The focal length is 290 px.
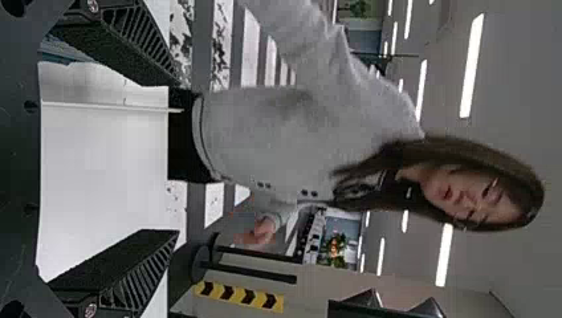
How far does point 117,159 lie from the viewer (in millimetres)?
538

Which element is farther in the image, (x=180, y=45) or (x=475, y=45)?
(x=475, y=45)

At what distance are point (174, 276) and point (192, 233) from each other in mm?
362

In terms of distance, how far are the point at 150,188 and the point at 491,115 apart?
11.724 feet

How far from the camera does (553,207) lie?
212.5 cm

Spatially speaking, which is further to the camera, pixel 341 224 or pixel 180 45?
pixel 341 224

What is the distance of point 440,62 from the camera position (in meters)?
4.936

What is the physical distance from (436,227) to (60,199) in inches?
191.28

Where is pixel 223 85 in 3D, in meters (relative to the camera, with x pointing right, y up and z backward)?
(-0.551, 0.690, -2.740)

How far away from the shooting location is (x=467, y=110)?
3624 mm

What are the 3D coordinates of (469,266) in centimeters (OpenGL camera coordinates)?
(211.8, -123.0, -319.5)

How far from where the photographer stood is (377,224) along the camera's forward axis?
384.03 inches

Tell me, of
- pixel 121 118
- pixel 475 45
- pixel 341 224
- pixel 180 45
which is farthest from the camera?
pixel 341 224

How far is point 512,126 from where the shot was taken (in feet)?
8.853

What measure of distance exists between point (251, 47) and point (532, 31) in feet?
9.042

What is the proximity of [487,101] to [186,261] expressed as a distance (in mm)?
3533

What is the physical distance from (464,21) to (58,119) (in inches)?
199.84

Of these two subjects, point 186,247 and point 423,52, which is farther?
point 423,52

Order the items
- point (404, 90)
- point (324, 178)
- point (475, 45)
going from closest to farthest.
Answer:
1. point (324, 178)
2. point (475, 45)
3. point (404, 90)

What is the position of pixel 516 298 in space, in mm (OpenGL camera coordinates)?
(1981, -1192, -2401)

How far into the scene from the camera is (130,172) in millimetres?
577

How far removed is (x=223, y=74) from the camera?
271.6 cm

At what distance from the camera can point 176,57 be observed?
77.55 inches
